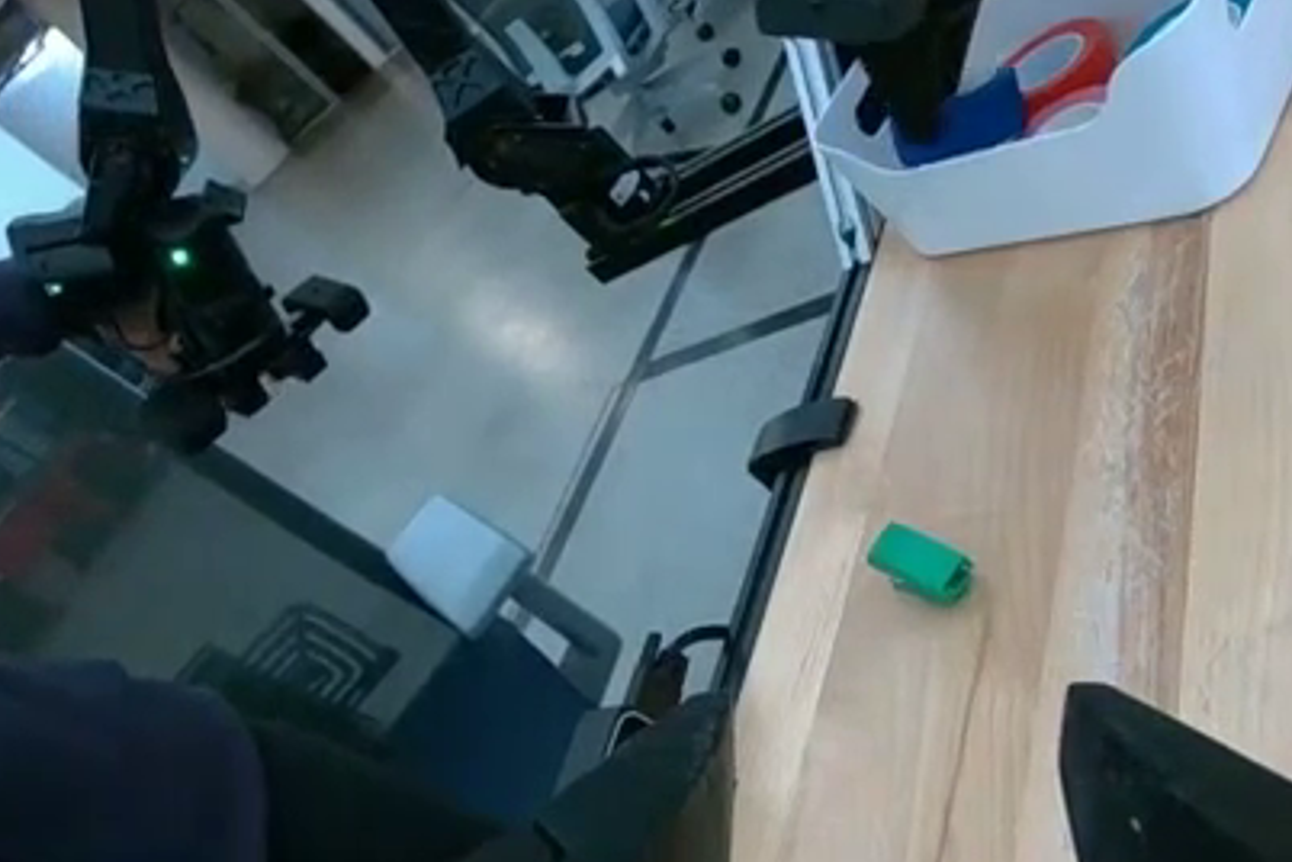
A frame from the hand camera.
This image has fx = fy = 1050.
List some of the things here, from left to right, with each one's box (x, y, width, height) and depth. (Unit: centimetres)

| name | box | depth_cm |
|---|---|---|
| blue object | [386, 621, 212, 202] | 126.8 |
| green plastic block | [868, 524, 106, 81] | 38.0 |

